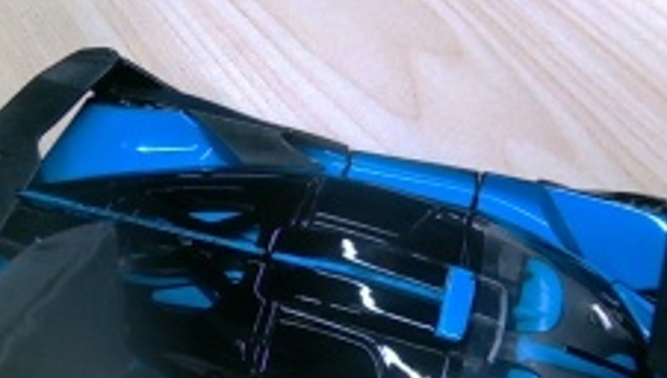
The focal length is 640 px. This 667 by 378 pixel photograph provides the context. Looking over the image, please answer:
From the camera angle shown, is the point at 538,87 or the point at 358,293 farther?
the point at 538,87

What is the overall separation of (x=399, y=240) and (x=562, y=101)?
78 millimetres

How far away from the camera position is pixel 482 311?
0.314 ft

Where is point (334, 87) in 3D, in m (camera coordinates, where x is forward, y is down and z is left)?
(0.162, -0.025, 0.000)

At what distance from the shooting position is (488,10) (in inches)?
6.87

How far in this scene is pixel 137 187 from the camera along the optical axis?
115 millimetres

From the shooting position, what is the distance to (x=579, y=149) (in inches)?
5.85

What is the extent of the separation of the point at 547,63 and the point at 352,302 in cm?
9.9

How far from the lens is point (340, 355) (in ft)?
0.301

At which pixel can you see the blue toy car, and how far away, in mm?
[358, 352], 92 mm

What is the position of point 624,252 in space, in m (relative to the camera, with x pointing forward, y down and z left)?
(0.109, 0.011, -0.050)

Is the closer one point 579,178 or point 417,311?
point 417,311

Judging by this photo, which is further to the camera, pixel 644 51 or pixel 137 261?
pixel 644 51

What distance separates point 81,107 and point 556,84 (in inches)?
4.33

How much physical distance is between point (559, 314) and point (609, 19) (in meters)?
0.101

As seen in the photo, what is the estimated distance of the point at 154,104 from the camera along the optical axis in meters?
0.122

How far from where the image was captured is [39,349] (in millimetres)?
63

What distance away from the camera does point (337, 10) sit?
0.177m
